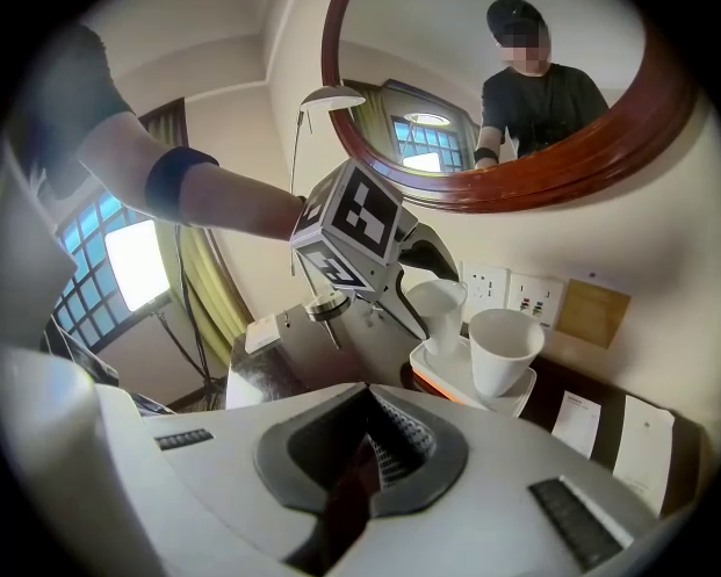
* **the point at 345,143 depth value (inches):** 16.7
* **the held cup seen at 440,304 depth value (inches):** 8.8
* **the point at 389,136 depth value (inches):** 12.5
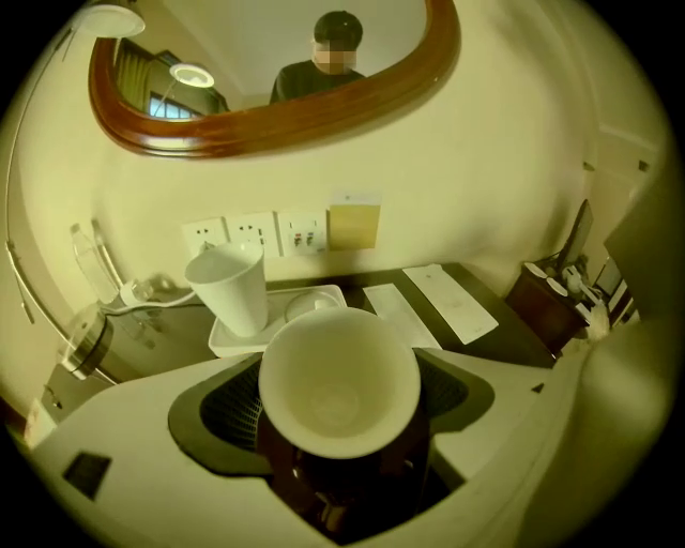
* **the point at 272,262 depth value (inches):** 12.5
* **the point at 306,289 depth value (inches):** 10.2
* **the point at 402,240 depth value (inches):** 14.2
